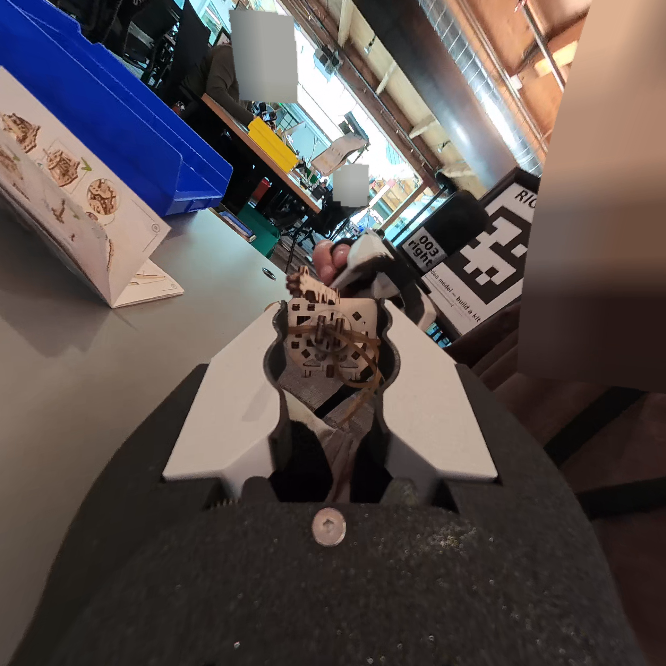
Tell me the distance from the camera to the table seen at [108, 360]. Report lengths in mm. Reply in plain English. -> In this image, the depth of the table seen at [108, 360] is roughly 204 millimetres.
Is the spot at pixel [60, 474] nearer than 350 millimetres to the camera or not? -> yes
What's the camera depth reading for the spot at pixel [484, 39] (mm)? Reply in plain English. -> The spot at pixel [484, 39] has a depth from the camera of 2796 millimetres.
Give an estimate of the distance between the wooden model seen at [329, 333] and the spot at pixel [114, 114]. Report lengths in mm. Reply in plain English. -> As the crow flies, the wooden model seen at [329, 333] to the spot at pixel [114, 114] is 380 millimetres.
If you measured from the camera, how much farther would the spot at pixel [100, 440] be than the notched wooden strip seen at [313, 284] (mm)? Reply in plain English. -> Measured from the camera, the spot at pixel [100, 440] sits behind the notched wooden strip seen at [313, 284] by 23 millimetres.
